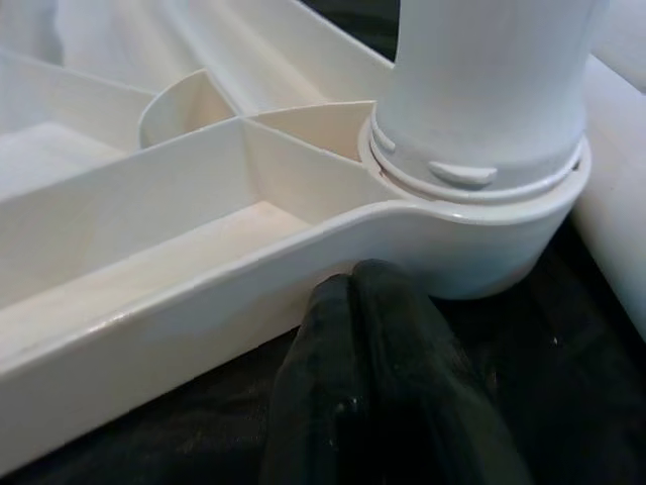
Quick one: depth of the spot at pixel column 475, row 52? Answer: Maybe 0.072 m.
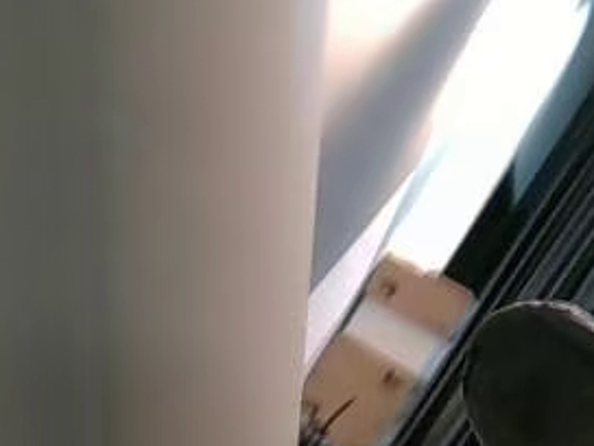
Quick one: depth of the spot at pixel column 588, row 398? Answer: Maybe 0.082 m.
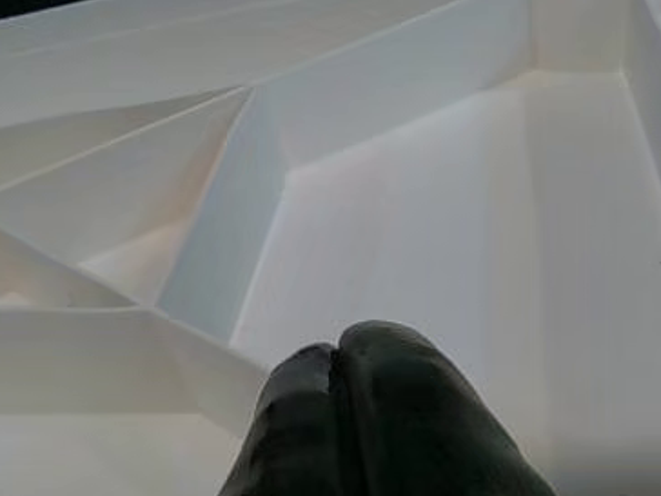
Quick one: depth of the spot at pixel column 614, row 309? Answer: Maybe 0.152 m.
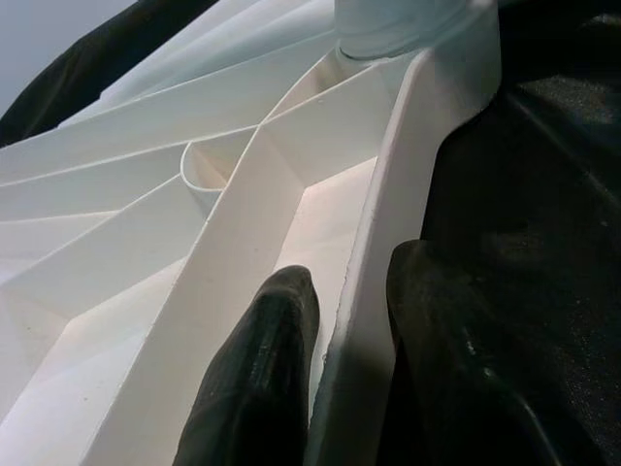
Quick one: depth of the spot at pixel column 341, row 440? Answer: Maybe 0.074 m.
